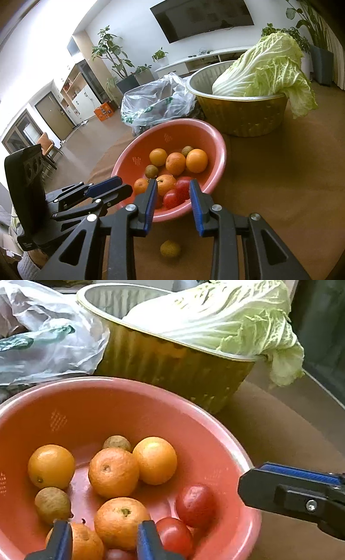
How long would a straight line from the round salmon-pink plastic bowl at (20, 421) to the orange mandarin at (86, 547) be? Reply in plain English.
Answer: The distance separating the round salmon-pink plastic bowl at (20, 421) and the orange mandarin at (86, 547) is roughly 120 millimetres.
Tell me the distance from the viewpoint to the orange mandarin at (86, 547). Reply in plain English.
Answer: The distance between the camera and the orange mandarin at (86, 547) comes out to 159 millimetres.
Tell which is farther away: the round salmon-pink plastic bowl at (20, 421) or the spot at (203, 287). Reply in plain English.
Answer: Of the round salmon-pink plastic bowl at (20, 421) and the spot at (203, 287), the one sitting further away is the spot at (203, 287).
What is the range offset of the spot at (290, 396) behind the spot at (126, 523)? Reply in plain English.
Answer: Along the optical axis, the spot at (290, 396) is offset behind the spot at (126, 523) by 1885 millimetres.
